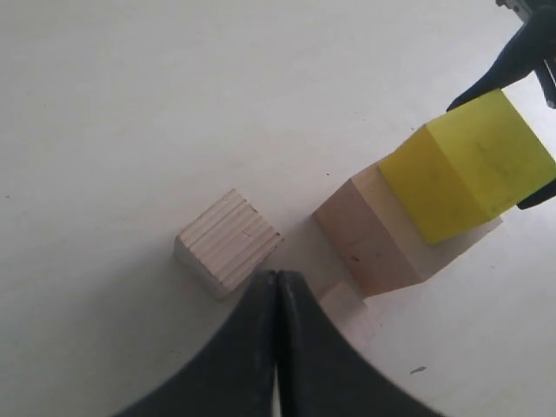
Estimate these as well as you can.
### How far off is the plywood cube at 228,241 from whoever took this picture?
About 26.8 centimetres.

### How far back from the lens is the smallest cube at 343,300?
About 28.6 centimetres.

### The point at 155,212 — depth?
About 31.4 centimetres.

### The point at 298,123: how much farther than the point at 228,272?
About 11.2 centimetres.

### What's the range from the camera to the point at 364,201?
About 27.6 centimetres.

